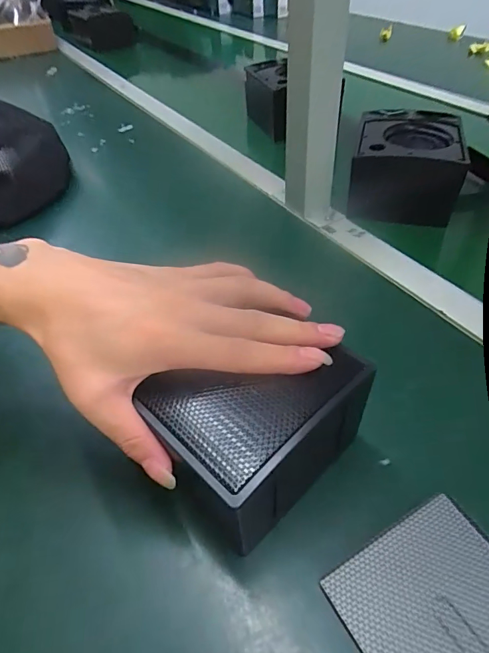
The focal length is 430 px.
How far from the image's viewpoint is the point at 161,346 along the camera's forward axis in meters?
0.23

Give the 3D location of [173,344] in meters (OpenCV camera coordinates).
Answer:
(-0.039, 0.010, 0.235)

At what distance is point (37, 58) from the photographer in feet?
3.62

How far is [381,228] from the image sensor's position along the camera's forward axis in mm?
506

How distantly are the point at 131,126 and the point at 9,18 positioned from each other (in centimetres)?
80.7

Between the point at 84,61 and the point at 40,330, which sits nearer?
the point at 40,330

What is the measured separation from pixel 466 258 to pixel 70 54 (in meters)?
1.10

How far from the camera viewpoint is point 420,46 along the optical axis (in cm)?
100.0

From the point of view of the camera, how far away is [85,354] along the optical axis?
0.23 metres

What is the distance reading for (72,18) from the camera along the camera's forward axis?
1.20m

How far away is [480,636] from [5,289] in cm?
31.6

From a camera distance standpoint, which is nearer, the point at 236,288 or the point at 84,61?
the point at 236,288

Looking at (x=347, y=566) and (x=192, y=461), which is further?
(x=347, y=566)

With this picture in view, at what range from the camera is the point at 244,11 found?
1.36m

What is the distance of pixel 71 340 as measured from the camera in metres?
0.24

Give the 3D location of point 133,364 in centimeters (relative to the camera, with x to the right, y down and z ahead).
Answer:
(-6.1, 2.1, 23.4)

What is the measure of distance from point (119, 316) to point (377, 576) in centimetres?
20.7

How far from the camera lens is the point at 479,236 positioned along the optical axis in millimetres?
701

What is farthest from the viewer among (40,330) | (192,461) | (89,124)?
(89,124)

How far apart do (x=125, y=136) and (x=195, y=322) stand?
0.59 metres

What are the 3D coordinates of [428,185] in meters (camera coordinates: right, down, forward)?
(0.200, -0.153, 0.463)

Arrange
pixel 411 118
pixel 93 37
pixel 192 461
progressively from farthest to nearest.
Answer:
pixel 93 37
pixel 411 118
pixel 192 461
